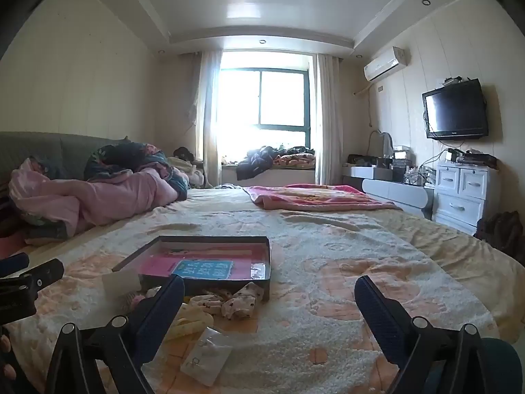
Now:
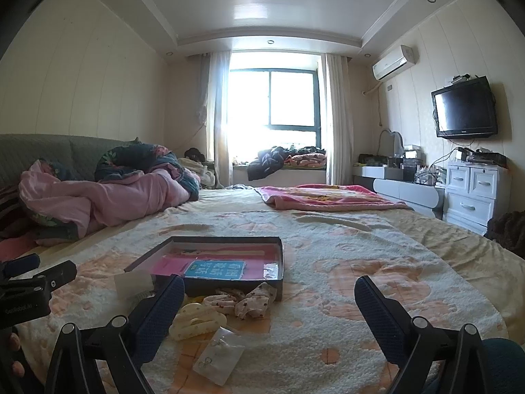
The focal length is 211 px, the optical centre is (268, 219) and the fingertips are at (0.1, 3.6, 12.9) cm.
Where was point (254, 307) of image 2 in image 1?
[240, 307]
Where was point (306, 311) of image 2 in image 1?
[294, 311]
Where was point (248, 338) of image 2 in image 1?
[235, 338]
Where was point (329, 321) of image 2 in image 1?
[317, 321]
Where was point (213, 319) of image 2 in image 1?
[200, 319]
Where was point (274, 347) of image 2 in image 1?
[262, 347]
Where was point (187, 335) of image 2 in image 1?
[175, 335]
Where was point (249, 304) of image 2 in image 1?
[235, 304]
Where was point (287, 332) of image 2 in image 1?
[274, 331]
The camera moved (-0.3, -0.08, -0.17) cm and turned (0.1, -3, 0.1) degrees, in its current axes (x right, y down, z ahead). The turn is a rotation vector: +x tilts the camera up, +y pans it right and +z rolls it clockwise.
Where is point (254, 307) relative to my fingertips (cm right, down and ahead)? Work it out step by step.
Match in image 1: (240, 307)
Lens distortion: small
Without the rotation = (240, 307) rotated by (-0.1, 3, -0.1) degrees = (251, 307)
Shift in x = 251 - 254 = -3 px, too small to triangulate
Depth ≈ 23.9 cm
Right of the camera ≈ -1.8 cm
Down from the camera ≈ 10.7 cm
From the fingertips = (right, down, depth) - fingertips = (-1.8, 10.7, 23.9) - (0.1, 3.6, 12.9) = (-1.9, 7.1, 11.0) cm
If I closed now, would that point be between the fingertips? no
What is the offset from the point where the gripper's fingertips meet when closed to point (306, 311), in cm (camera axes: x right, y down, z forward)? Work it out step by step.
Match in image 1: (294, 311)
Lens distortion: small
Without the rotation = (294, 311) rotated by (-0.1, 3, -0.1) degrees = (305, 312)
Shift in x = 305 - 306 = -1 px, too small to triangulate
Depth ≈ 28.2 cm
Right of the camera ≈ 5.5 cm
Down from the camera ≈ 13.4 cm
From the fingertips = (right, down, depth) - fingertips = (5.5, 13.4, 28.2) - (0.1, 3.6, 12.9) = (5.4, 9.8, 15.3) cm
If I closed now, would that point be between the fingertips? no
